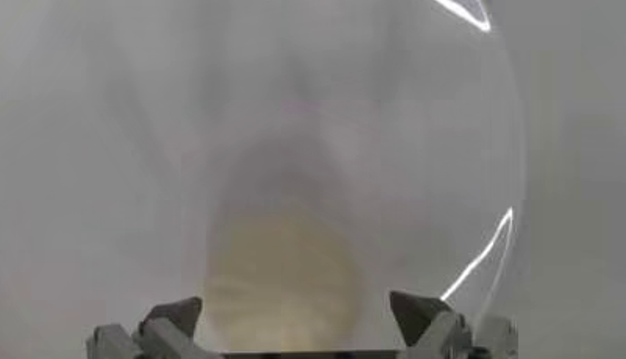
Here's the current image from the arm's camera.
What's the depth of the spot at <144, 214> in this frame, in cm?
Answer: 26.3 cm
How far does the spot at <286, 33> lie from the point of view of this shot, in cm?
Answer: 28.6 cm
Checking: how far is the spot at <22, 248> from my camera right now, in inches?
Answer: 9.7 in
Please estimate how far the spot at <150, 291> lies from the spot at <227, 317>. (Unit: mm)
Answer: 43 mm
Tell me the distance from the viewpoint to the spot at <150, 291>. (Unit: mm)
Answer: 261 mm
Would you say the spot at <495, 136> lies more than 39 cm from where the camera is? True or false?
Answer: False
